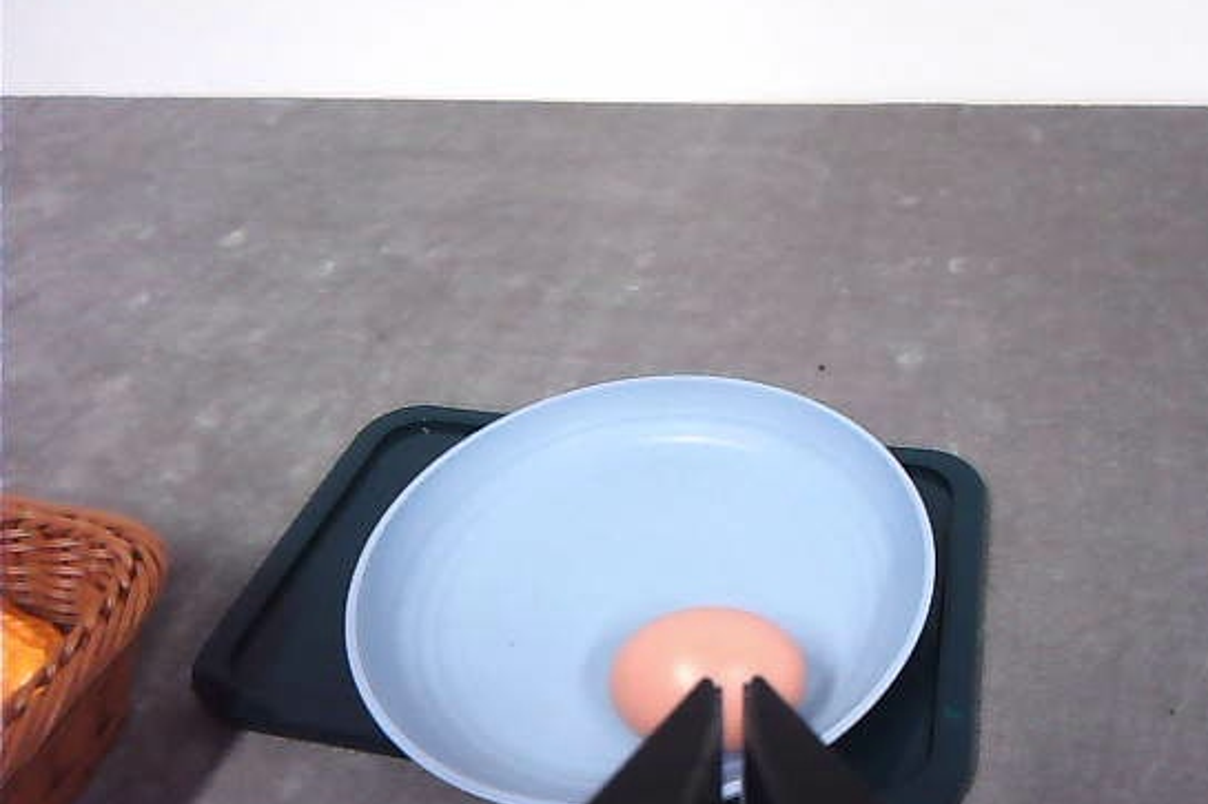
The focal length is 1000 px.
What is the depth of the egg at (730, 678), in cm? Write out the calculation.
Actual size ~ 5.7 cm
Edge pixels: (617, 656), (804, 693)
Size in the image = sqrt((804 - 617)**2 + (693 - 656)**2) = 191 px
Distance from the camera = focal length * actual size / size in the image = 1000 * 5.7 / 191 = 29.8 cm
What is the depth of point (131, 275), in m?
0.577
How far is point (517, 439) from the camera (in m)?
0.403
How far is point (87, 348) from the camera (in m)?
0.523
